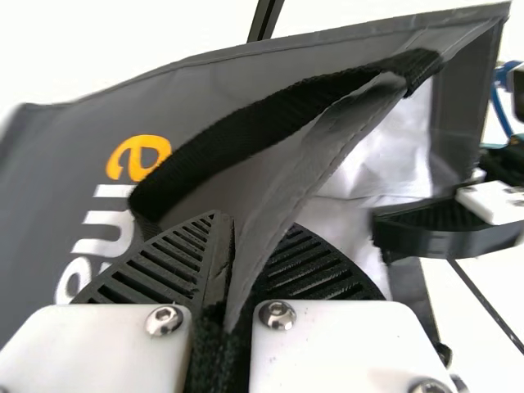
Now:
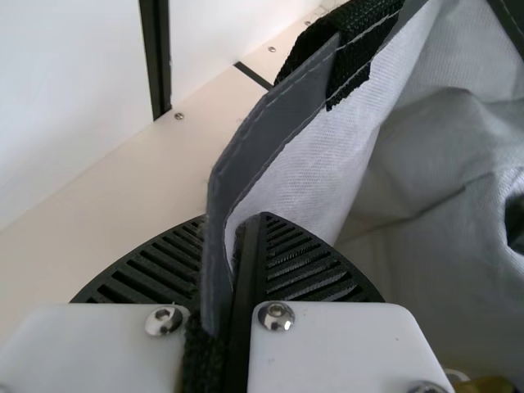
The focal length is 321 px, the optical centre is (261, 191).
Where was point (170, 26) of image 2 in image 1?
[276, 27]
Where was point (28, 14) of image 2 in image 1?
out of view
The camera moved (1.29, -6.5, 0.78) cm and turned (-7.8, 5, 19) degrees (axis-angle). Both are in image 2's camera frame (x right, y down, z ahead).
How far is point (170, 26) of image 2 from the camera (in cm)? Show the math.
In image 1: (276, 27)
Lens distortion: small
Without the rotation = (276, 27) rotated by (7.8, -5, -19) degrees = (182, -24)
Disparity in y = -24 - 26 = -50 px
Pixels from centre = -24 - 191 = -215 px
Depth = (focal length · move down - pixels from centre · move ahead) / disparity = (321 · (-6.5) - (-215) · 0.78) / (-50) = (-2086.5 - (-167.7)) / (-50) = -1918.8 / (-50) = 38.4 cm
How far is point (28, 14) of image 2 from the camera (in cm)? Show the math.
In image 1: out of view, so can't triangulate
Depth ≈ 25.2 cm
